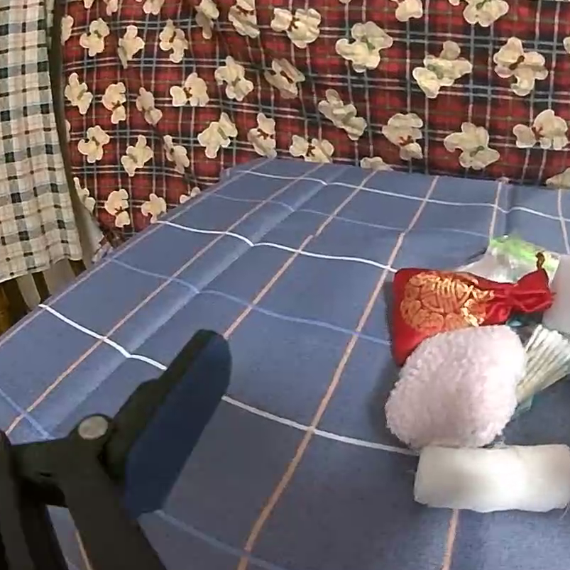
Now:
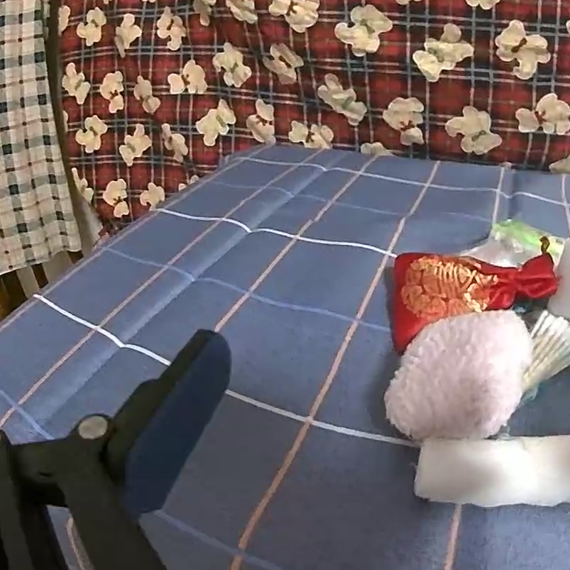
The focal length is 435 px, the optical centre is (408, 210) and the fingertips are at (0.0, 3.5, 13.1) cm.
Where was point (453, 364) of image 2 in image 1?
[450, 376]
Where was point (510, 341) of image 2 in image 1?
[505, 355]
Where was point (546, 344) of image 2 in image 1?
[540, 357]
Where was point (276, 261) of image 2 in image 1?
[278, 275]
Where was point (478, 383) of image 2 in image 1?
[474, 394]
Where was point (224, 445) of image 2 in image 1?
[228, 451]
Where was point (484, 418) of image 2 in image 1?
[480, 427]
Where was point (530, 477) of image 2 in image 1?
[523, 484]
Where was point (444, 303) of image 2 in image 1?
[441, 317]
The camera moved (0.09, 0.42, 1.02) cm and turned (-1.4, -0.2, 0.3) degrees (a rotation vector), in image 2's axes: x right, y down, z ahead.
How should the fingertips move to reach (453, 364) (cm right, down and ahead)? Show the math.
Match in image 1: (450, 376)
Lens distortion: small
With the camera's turn undone = (450, 376) rotated by (1.4, 0.2, -0.3) degrees = (452, 364)
Disparity in x = 452 - 453 = -1 px, too small to triangulate
Estimated depth ≈ 19.0 cm
Right of the camera ≈ 2.1 cm
Down from the camera ≈ 7.1 cm
From the fingertips = (right, down, depth) - fingertips = (2.1, 7.1, 19.0) - (0.0, 3.5, 13.1) = (2.1, 3.6, 5.9) cm
Would closing now pinch that exact spot? no
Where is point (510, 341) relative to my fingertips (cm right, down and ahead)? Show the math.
Match in image 1: (505, 355)
Lens distortion: small
With the camera's turn undone = (505, 355) rotated by (1.4, 0.2, -0.3) degrees = (507, 343)
Disparity in x = 507 - 510 = -3 px, too small to triangulate
Estimated depth ≈ 19.2 cm
Right of the camera ≈ 4.8 cm
Down from the camera ≈ 6.1 cm
From the fingertips = (right, down, depth) - fingertips = (4.8, 6.1, 19.2) - (0.0, 3.5, 13.1) = (4.8, 2.6, 6.1) cm
Would closing now pinch that exact spot? no
